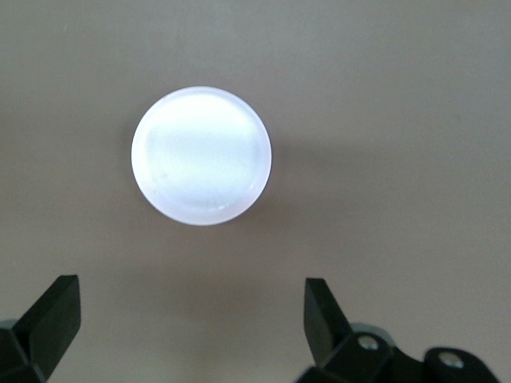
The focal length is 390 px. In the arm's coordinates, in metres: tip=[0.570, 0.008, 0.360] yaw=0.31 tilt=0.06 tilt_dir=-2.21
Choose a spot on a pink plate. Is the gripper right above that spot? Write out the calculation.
Pink plate: pixel (201, 156)
Going straight down, the gripper lands at: (222, 151)
Gap right in the picture ≈ -0.028 m
Gap up in the picture ≈ -0.006 m
Picture right, in the arm's axes = (cos(yaw), sin(yaw)) = (cos(0.31), sin(0.31)) = (0.952, 0.305)
Picture up, in the arm's axes = (-sin(yaw), cos(yaw)) = (-0.305, 0.952)
Move = gap right · picture right + gap up · picture up = -0.028 · (0.952, 0.305) + (-0.006) · (-0.305, 0.952) = (-0.025, -0.014) m
Goal = tip + move = (0.570, 0.008) + (-0.025, -0.014) = (0.545, -0.006) m
Length of the move = √((-0.025)² + (-0.014)²) = 0.029 m
Lined up (within 0.02 m)? 0.029 ≥ 0.02, so no
